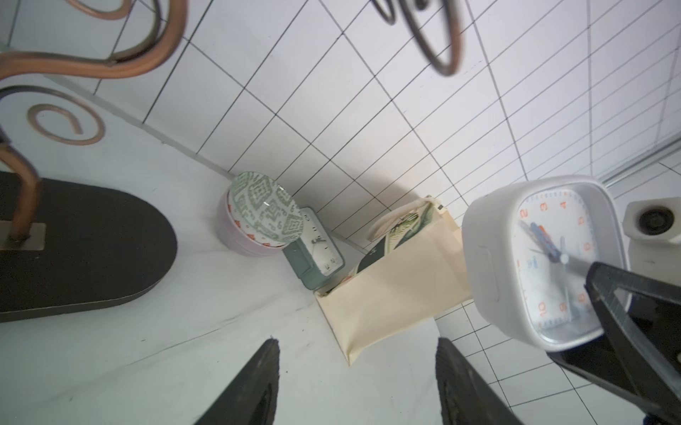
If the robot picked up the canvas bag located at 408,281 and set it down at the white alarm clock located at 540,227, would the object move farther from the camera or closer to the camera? closer
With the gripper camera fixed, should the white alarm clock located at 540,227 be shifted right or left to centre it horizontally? left
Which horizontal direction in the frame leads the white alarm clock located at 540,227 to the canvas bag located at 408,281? left
